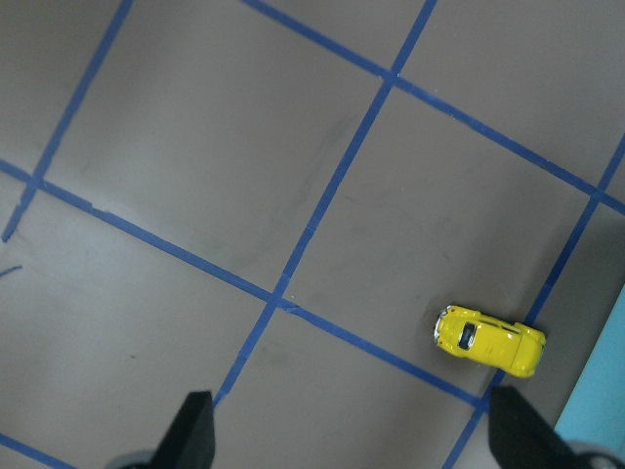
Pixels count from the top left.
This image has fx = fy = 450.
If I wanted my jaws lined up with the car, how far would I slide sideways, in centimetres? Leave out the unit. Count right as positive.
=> +13.1
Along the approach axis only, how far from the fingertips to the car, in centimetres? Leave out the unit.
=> 25.4
